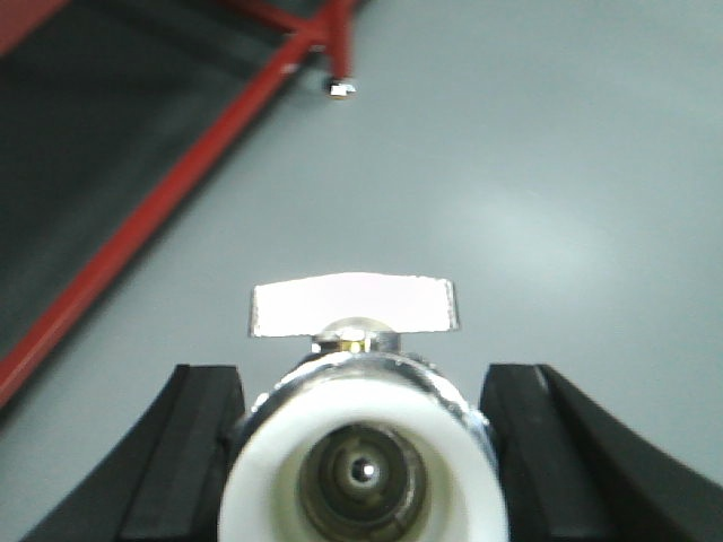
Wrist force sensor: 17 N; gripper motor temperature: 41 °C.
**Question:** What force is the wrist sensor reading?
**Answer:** 17 N

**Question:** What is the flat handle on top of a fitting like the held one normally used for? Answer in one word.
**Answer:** Turning

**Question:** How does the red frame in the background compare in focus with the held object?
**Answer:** The red frame looks blurrier than the held object.

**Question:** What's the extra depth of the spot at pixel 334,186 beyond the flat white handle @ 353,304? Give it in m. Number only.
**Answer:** 1.19

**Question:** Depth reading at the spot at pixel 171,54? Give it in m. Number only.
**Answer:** 1.60

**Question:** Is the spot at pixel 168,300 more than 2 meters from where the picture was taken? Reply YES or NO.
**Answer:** NO

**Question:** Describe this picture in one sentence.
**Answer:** A gripper with dark fingers holds a shiny metal fitting with a white round end and a flat pale handle above a plain grey surface, with a red frame at the upper left.

